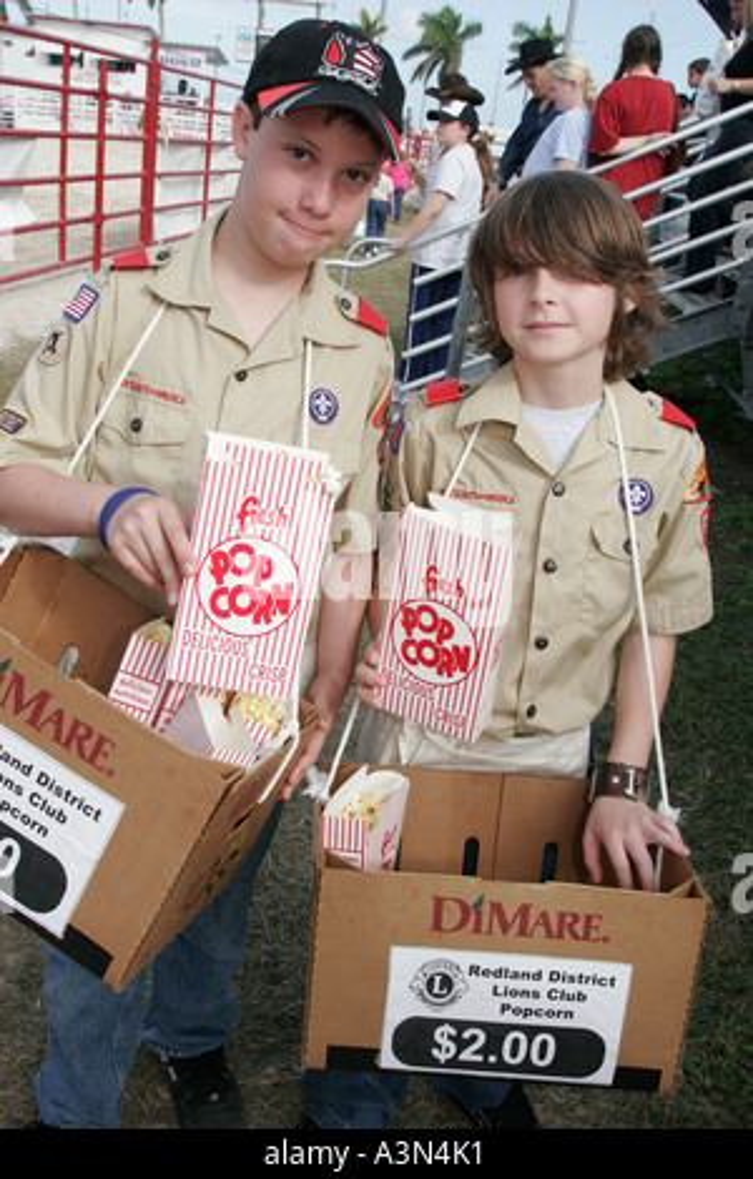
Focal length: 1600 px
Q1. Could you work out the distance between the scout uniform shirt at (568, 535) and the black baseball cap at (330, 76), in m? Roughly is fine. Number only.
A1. 0.6

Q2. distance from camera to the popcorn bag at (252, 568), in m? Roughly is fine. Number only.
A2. 1.6

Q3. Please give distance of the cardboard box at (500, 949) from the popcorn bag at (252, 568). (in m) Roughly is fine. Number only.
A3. 0.4

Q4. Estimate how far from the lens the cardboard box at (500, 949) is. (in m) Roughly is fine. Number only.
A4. 1.6

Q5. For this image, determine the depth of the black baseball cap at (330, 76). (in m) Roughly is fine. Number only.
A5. 1.6

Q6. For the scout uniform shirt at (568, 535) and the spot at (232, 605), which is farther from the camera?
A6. scout uniform shirt at (568, 535)

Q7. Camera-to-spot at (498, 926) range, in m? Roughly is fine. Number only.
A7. 1.6

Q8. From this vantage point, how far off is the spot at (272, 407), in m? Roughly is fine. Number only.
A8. 1.8

